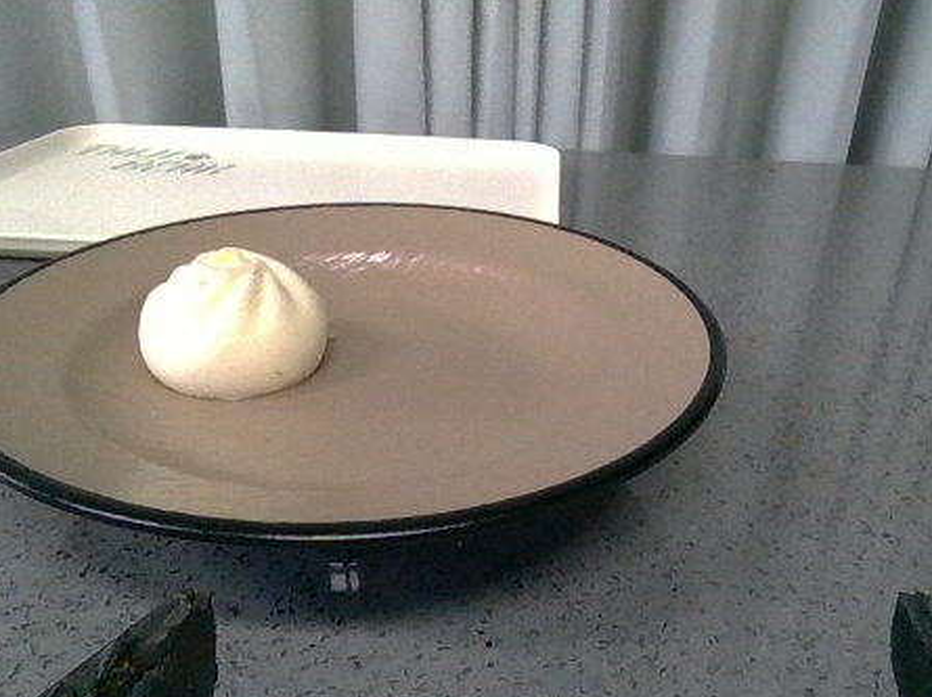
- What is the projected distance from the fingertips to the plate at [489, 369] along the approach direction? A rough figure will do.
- roughly 18 cm
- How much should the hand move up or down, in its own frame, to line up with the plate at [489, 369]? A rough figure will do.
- 5 cm down
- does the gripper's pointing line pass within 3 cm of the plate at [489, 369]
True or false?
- false
